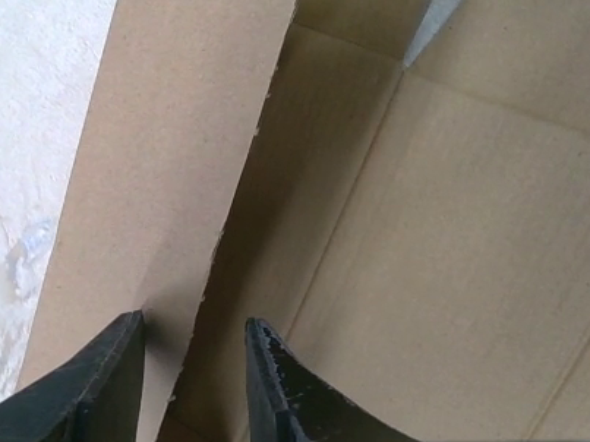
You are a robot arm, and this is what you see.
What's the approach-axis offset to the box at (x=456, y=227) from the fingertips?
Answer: Roughly 0.052 m ahead of the tips.
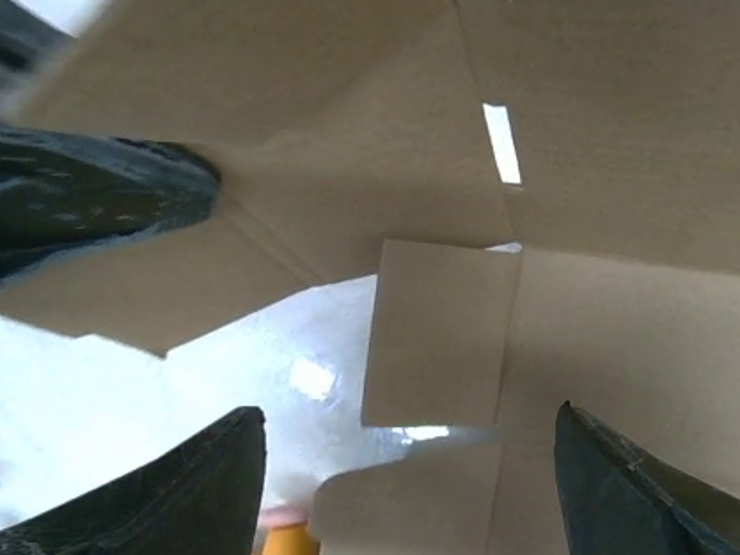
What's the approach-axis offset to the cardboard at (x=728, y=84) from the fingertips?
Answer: Roughly 0.006 m ahead of the tips.
